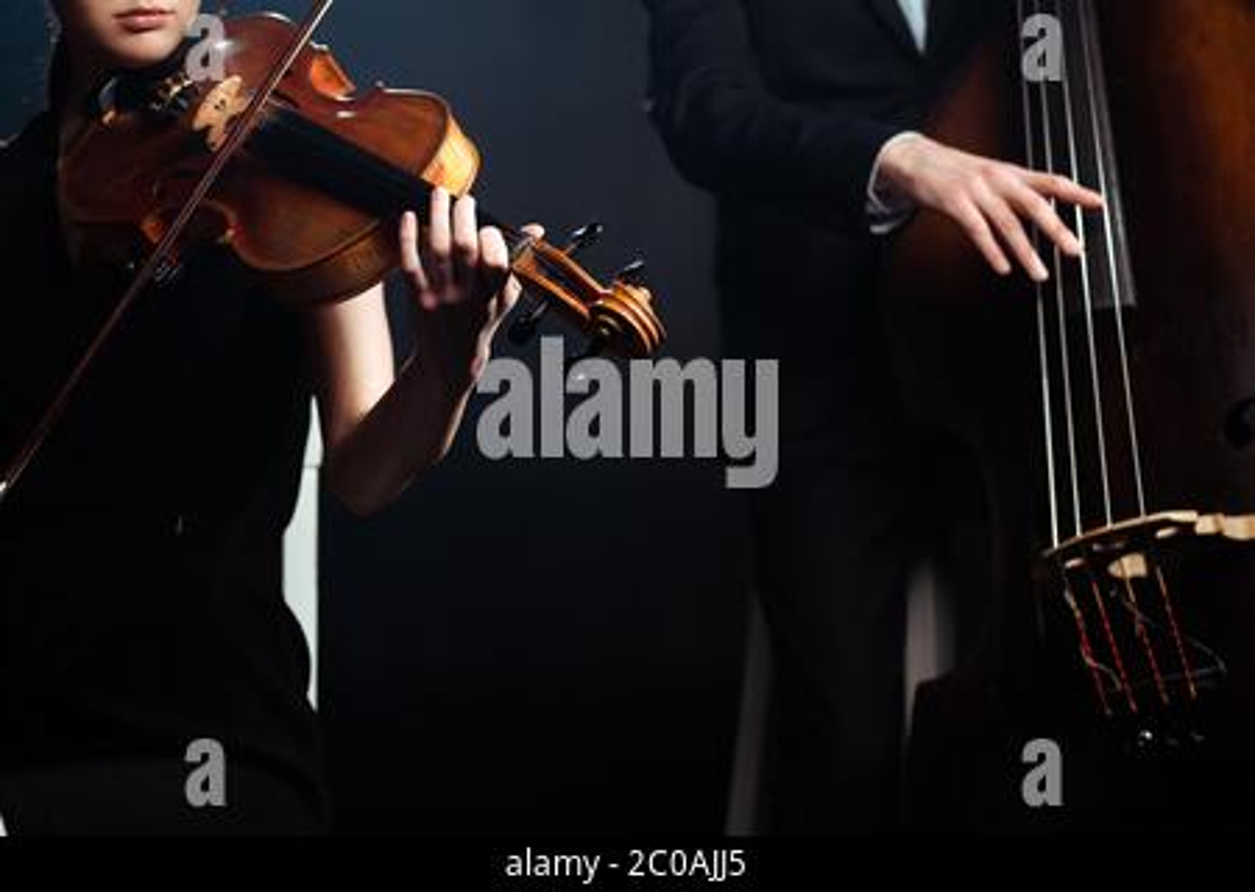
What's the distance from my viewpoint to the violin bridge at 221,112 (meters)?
1.929
